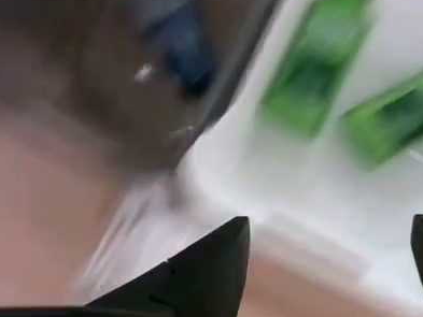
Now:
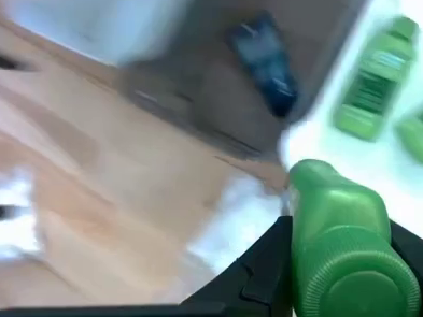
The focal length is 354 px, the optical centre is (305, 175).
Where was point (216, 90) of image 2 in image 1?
[105, 57]
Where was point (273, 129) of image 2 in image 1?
[186, 115]
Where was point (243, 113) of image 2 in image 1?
[144, 91]
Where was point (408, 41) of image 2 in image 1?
[363, 5]
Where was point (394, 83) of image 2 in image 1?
[343, 63]
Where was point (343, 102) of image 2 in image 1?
[276, 87]
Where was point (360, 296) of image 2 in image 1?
moved
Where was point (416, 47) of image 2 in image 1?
[372, 13]
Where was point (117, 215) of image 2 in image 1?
out of view
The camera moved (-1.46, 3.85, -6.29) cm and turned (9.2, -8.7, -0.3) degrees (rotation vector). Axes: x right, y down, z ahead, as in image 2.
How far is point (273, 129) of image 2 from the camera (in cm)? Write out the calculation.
Match in image 1: (186, 115)
Lens distortion: small
Corrected for the turn = (186, 115) rotated by (-9.2, 8.7, 0.3) degrees = (245, 173)
Disparity in y = 173 - 129 = 44 px
Pixels from centre = 173 - 175 = -2 px
Depth = (focal length * move down - pixels from centre * move ahead) / disparity = (354 * 3.85 - (-2) * (-6.29)) / 44 = (1362.9 - 12.58) / 44 = 1350.32 / 44 = 30.7 cm
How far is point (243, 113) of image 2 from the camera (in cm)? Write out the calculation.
Match in image 1: (144, 91)
Lens distortion: small
Corrected for the turn = (144, 91) rotated by (-9.2, 8.7, 0.3) degrees = (208, 152)
Disparity in y = 152 - 113 = 39 px
Pixels from centre = 152 - 175 = -23 px
Depth = (focal length * move down - pixels from centre * move ahead) / disparity = (354 * 3.85 - (-23) * (-6.29)) / 39 = (1362.9 - 144.67) / 39 = 1218.23 / 39 = 31.2 cm
